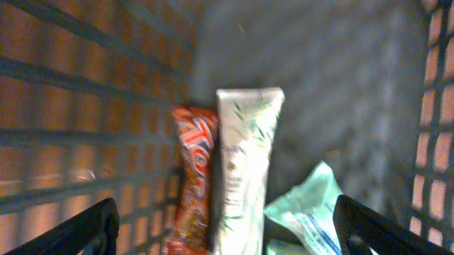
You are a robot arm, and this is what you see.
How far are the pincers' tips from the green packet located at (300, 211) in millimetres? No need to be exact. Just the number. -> 135
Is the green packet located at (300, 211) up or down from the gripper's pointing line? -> down
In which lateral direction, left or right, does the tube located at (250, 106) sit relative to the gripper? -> right
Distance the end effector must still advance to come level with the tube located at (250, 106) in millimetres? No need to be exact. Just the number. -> 160
